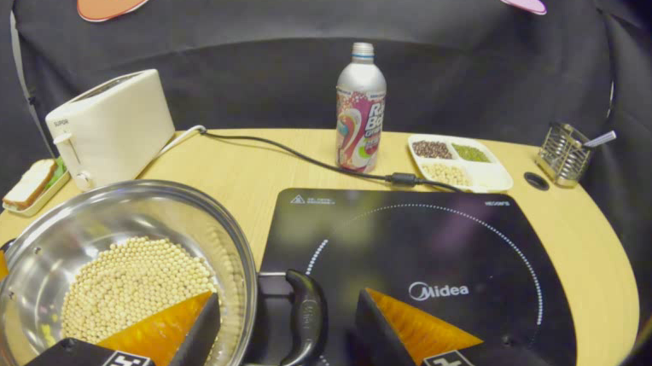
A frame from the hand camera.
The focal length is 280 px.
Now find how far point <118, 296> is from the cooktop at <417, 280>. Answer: 259 mm
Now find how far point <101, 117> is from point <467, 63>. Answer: 724 mm
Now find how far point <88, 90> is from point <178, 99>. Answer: 308 mm
